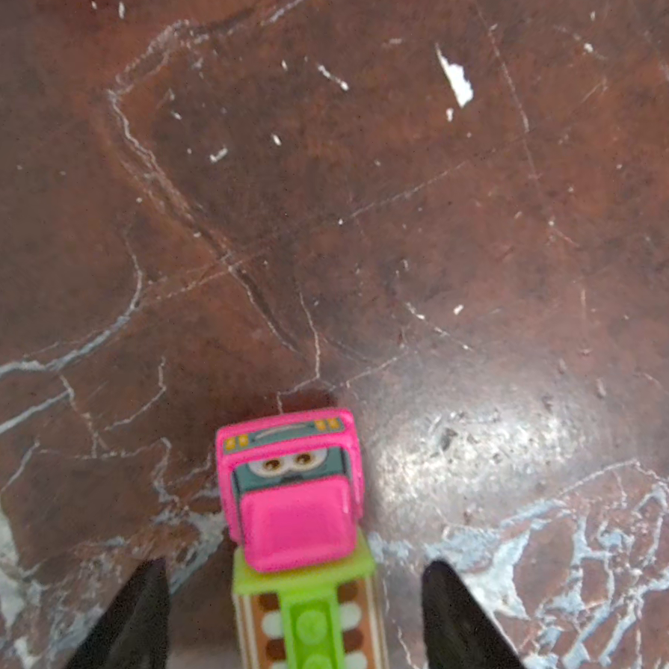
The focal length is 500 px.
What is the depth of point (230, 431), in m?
0.108
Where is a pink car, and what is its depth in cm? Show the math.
Position in the image: (291, 467)
Endpoints: (281, 416), (306, 566)
Size in pixels = sqrt((306 - 281)^2 + (566 - 416)^2) = 152 px
True size ≈ 2.9 cm
Distance = focal length * true size / size in pixels = 500 * 2.9 / 152 = 9.5 cm
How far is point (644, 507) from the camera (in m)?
0.126
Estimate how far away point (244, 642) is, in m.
0.085
